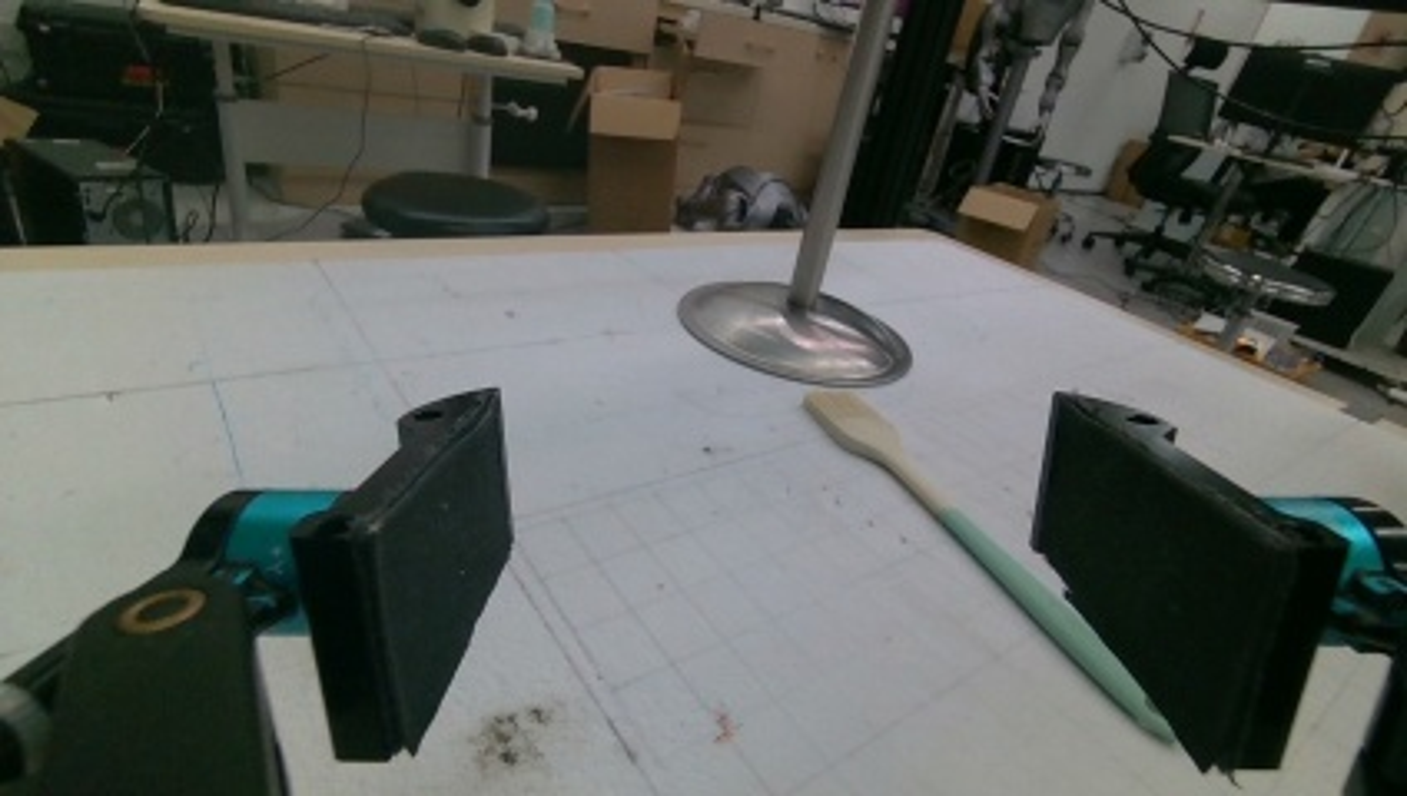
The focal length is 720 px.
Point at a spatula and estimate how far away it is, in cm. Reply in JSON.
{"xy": [841, 412], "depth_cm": 35.9}
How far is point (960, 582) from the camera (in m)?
0.269
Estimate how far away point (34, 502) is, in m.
0.222
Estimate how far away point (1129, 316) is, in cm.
63.8
